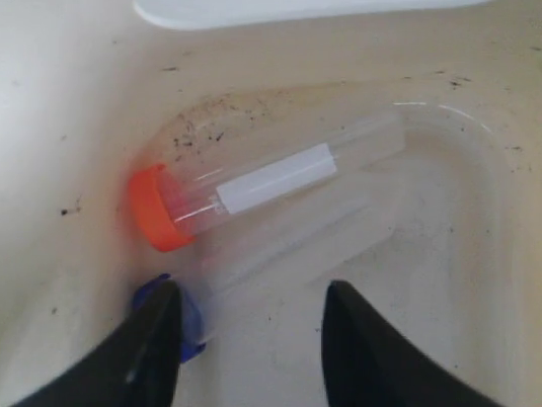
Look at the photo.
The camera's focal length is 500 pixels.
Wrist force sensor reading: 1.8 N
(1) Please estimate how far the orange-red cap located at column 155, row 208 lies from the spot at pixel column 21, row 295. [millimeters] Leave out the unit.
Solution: 56
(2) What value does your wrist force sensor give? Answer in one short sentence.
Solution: The wrist force sensor reads 1.8 N.
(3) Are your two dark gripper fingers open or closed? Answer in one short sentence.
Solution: The gripper fingers are open, with a gap between them.
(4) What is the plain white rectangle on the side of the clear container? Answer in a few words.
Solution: A blank white label
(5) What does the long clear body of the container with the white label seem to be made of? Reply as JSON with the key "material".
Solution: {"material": "clear plastic"}
